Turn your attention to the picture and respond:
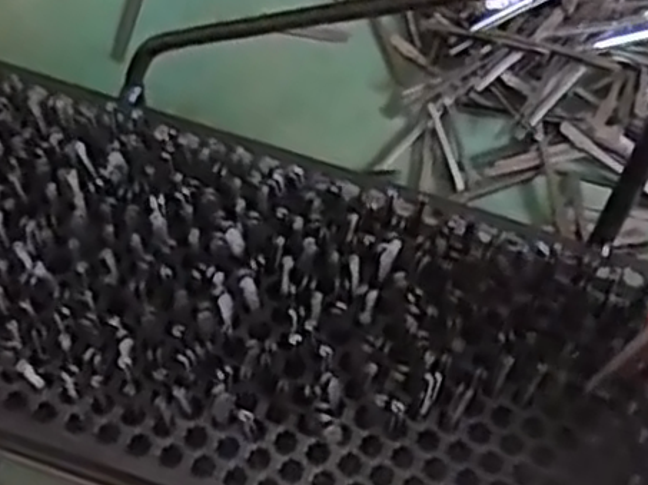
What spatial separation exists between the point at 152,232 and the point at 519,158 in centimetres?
20.0

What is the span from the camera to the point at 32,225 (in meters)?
0.368

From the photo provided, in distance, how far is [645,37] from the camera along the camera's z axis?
503 millimetres

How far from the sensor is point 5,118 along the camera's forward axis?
392mm

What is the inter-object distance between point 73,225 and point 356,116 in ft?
0.573

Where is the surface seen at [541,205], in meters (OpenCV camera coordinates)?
(0.105, -0.018, 0.466)

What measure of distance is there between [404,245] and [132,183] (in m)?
0.106

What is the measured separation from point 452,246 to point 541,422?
0.071 m

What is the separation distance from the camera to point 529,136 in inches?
18.67

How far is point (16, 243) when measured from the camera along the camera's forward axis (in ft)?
1.194

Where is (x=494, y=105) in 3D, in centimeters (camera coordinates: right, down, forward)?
(8.6, -6.9, 48.1)

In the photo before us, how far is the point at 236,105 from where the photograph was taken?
47.7 cm

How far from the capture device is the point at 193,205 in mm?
371

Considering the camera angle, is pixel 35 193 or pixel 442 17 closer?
pixel 35 193

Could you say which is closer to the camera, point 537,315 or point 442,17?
point 537,315

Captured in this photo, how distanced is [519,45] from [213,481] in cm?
27.3

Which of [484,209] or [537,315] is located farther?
[484,209]

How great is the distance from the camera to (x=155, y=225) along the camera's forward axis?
36.3 cm

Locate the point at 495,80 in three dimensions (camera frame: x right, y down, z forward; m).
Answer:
(0.087, -0.082, 0.482)

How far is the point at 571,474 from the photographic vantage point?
343mm

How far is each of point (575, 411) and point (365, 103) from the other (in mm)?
207
